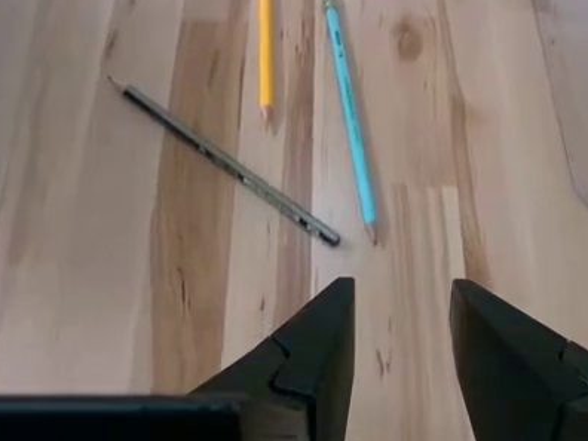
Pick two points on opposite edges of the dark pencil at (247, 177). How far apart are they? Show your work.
Physical size ~ 17.4 cm
Edge pixels: (109, 78), (338, 243)
Size in the image = sqrt((338 - 109)**2 + (243 - 78)**2) = 282 px
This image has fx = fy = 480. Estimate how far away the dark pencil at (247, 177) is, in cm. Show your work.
Distance from the camera = focal length * physical size / size in the image = 480 * 17.4 / 282 = 29.6 cm
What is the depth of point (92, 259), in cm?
25.5
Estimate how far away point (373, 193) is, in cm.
28.8
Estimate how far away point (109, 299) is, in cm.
25.0
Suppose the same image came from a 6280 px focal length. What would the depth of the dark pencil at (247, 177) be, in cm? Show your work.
Distance from the camera = focal length * physical size / size in the image = 6280 * 17.4 / 282 = 387.5 cm
